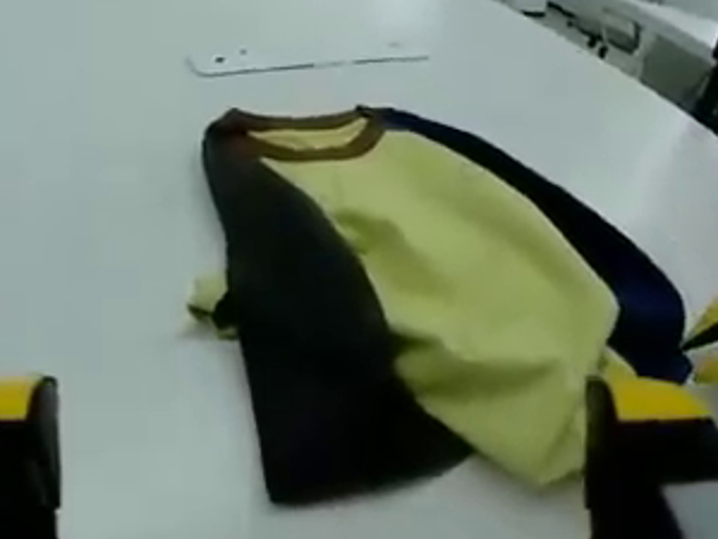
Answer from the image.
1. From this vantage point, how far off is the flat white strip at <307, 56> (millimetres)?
About 514 mm.
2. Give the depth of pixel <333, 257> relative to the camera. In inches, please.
About 10.0 in.
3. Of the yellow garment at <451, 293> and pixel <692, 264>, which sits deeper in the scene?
Pixel <692, 264>.
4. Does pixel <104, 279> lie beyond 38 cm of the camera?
Nope.
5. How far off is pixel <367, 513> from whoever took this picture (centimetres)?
About 20.6 cm.
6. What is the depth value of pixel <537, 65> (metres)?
About 0.672 m.
